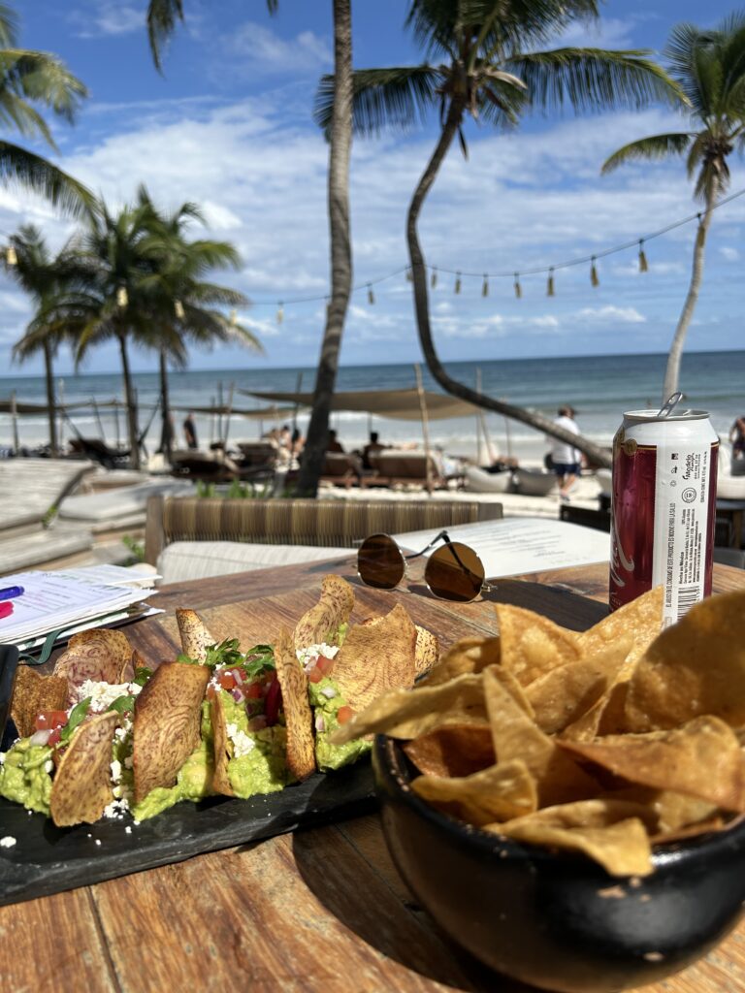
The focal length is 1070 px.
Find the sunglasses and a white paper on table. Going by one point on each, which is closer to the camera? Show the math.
Sunglasses: pixel (438, 569), depth ≈ 85.5 cm
White paper on table: pixel (521, 543), depth ≈ 108.2 cm
Compare the depths: 85.5 < 108.2
Answer: sunglasses
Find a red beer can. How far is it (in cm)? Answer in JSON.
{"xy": [664, 506], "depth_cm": 65.9}
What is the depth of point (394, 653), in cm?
63.1
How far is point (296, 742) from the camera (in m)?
0.575
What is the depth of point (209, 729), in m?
0.582
